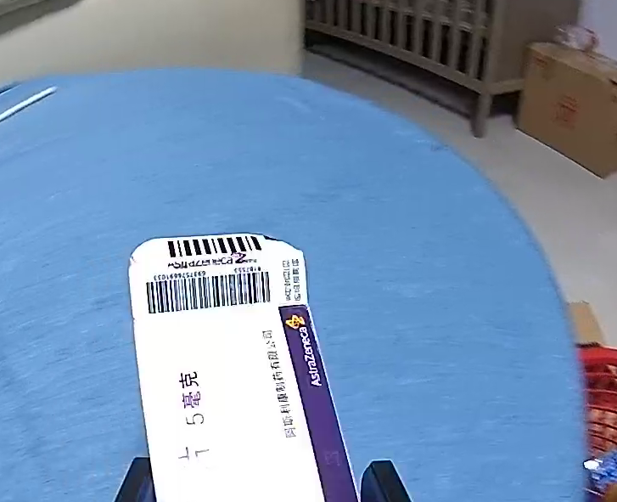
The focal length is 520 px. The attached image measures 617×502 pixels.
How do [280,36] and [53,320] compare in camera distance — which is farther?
[280,36]

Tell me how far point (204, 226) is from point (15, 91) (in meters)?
0.507

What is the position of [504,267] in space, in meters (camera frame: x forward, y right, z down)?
(0.354, 0.139, 0.008)

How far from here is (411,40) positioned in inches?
80.31

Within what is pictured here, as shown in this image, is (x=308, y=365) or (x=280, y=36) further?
(x=280, y=36)

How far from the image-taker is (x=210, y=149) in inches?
19.10

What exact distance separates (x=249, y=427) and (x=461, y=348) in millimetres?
210

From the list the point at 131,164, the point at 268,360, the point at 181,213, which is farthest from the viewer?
the point at 131,164

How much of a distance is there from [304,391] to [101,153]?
44.7cm

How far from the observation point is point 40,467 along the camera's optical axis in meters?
0.224

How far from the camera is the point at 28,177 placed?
0.465 m

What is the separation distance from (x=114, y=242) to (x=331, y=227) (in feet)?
0.528

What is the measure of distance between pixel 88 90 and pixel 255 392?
26.06 inches

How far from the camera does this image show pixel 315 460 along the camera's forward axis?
0.109 m

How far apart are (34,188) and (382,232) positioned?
319mm

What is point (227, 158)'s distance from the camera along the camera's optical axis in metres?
0.469

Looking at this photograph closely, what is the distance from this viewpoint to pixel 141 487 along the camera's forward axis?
0.097m

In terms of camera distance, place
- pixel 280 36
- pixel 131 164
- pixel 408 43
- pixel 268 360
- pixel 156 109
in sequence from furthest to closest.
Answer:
pixel 408 43 > pixel 280 36 > pixel 156 109 > pixel 131 164 > pixel 268 360

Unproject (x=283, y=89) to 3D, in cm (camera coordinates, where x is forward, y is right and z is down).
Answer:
(61.1, -2.6, -19.6)

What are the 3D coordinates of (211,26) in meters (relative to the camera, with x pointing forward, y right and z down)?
(0.807, -0.150, -0.379)

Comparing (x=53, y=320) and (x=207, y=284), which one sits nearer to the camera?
(x=207, y=284)

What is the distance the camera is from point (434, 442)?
0.244 meters

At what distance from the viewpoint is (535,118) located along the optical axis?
6.259ft
